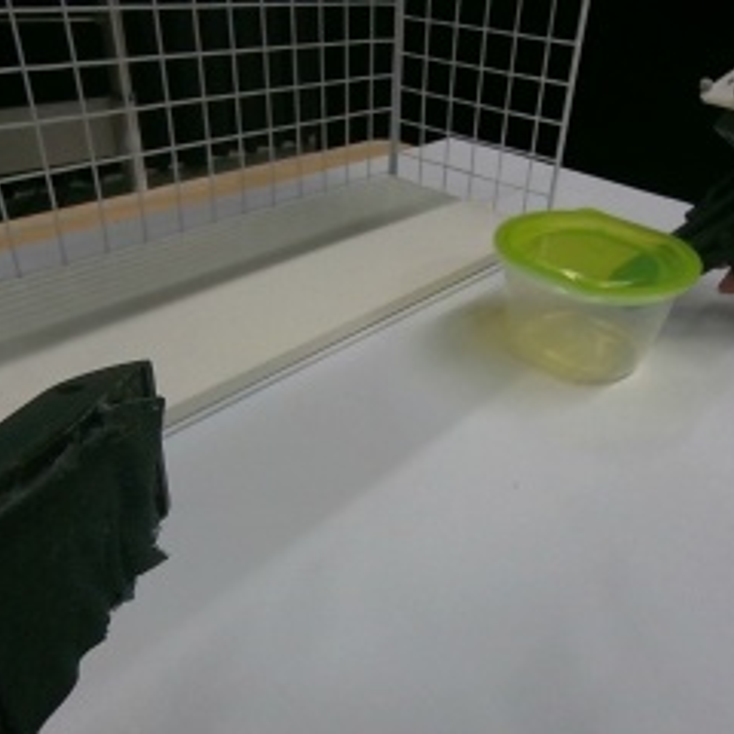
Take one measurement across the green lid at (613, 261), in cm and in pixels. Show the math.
Physical span ~ 10.2 cm
Edges: (502, 224), (687, 286)
Span in the image = sqrt((687 - 502)**2 + (286 - 224)**2) = 195 px
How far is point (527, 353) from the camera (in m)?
0.36
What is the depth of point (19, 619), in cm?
6.0
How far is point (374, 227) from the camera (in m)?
0.47
